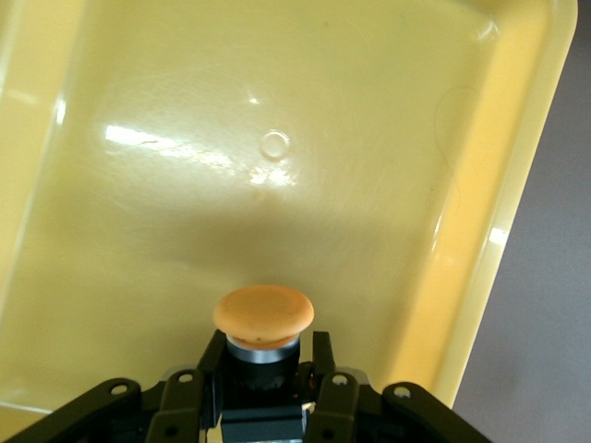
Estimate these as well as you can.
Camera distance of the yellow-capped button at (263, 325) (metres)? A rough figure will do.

0.13

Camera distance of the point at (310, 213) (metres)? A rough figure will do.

0.20

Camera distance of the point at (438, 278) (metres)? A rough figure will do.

0.21

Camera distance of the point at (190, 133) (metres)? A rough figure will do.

0.19

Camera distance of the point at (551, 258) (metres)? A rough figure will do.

0.23

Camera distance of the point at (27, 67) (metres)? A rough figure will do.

0.16

